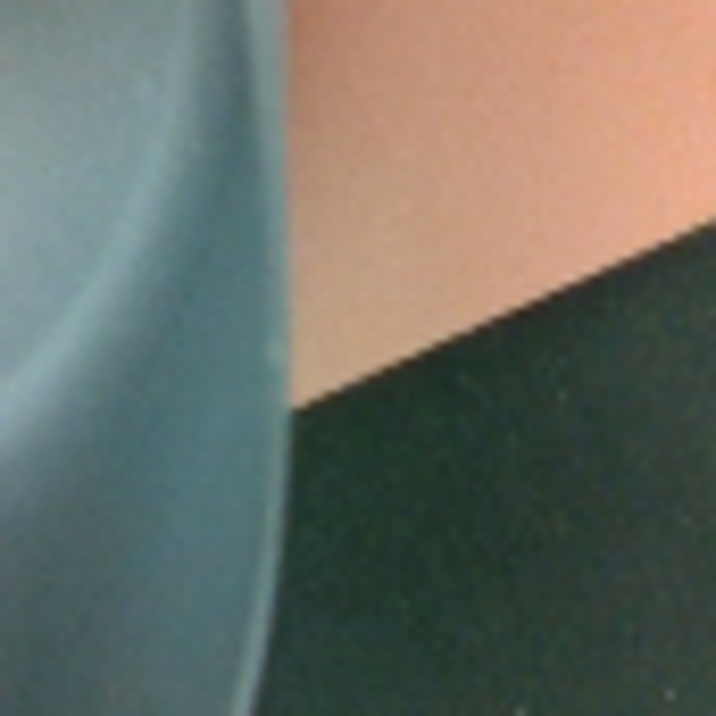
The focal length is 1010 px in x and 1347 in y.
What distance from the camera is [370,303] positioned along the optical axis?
0.105 metres

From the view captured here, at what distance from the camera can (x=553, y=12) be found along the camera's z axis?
0.098 metres

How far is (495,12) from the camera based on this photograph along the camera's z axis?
9.7 centimetres

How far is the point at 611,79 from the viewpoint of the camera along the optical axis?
0.328ft

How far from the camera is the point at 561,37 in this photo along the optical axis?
0.323ft

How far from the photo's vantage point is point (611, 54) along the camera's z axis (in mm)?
100

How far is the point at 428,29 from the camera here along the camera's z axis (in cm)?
9.7
